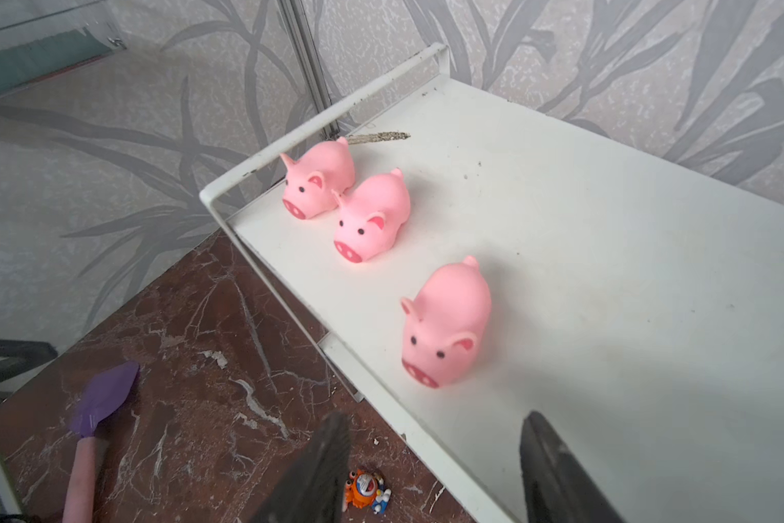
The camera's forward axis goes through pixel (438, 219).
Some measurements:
Question: how far is the pink figurine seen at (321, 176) from the camera along each axis (x right, y down, z forward)? give three numbers in centimetres.
Answer: -5.8, -2.6, 18.4

Question: Give the 3D coordinates of the pink pig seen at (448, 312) relative to the camera origin, in centimetres, with the axis convention x right, y down, z forward.
Answer: 0.7, 3.0, 13.2

